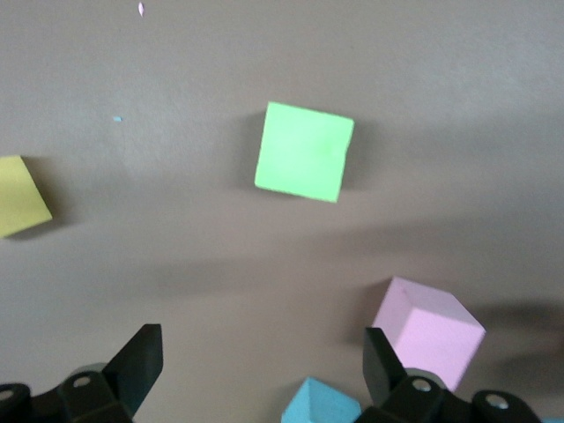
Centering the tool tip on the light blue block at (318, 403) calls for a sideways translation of four centimetres right.
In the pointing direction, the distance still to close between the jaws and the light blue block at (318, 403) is fifteen centimetres.
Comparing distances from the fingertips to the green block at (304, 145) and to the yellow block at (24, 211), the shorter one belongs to the green block.
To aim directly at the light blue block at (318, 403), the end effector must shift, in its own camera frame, down.
